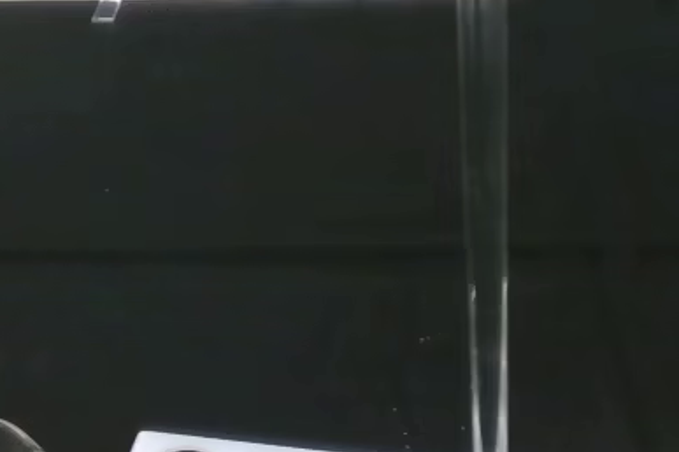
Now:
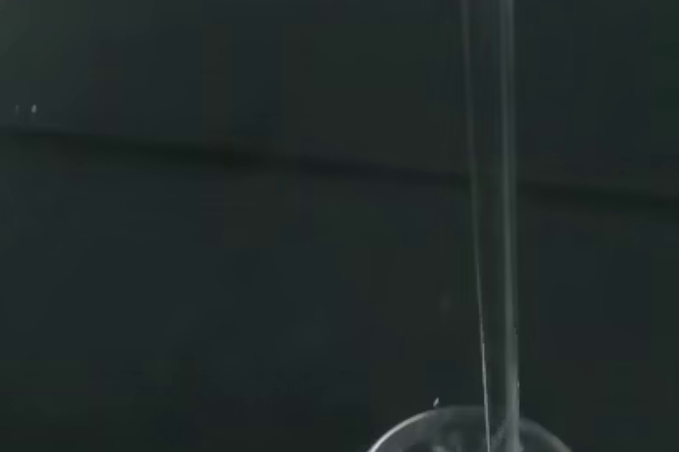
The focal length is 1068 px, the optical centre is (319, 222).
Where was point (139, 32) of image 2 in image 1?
out of view
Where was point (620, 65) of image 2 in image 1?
[162, 148]
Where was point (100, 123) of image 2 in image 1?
out of view
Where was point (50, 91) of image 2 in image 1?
out of view
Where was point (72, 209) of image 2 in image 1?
out of view
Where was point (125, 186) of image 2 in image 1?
out of view
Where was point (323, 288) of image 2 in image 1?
out of view
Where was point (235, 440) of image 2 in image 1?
out of view
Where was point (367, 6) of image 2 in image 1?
out of view
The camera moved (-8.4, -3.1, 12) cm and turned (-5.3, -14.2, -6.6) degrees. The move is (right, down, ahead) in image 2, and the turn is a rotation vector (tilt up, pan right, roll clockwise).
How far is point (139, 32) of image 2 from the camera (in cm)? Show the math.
In image 1: out of view, so can't triangulate
Depth ≈ 68.3 cm
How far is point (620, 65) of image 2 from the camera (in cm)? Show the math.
In image 1: (162, 148)
Lens distortion: small
Without the rotation = (162, 148) rotated by (5.3, 14.2, 6.6) degrees = (443, 46)
Disparity in x = 443 - 620 = -177 px
Pixels from centre = 443 - 319 = 124 px
Depth = (focal length * move right - pixels from centre * move ahead) / disparity = (1068 * (-8.4) - 124 * 12) / (-177) = (-8971.2 - 1488) / (-177) = -10459.2 / (-177) = 59.1 cm
